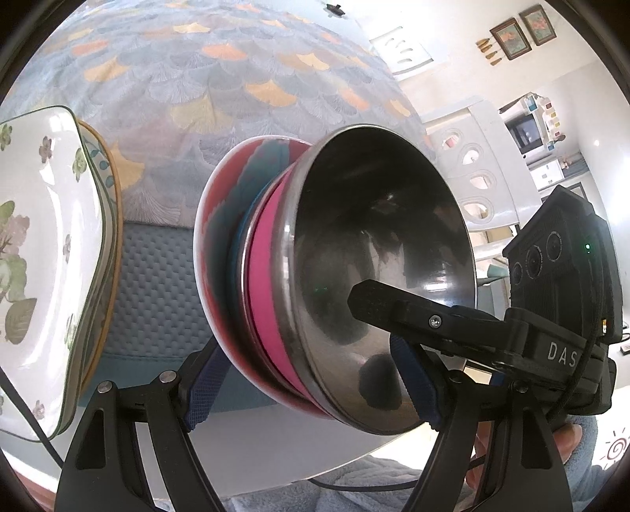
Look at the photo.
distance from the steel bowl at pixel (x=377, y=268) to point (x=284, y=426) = 5 inches.
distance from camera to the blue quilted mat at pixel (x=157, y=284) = 5 inches.
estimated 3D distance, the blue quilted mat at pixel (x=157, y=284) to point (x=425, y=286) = 7 inches.
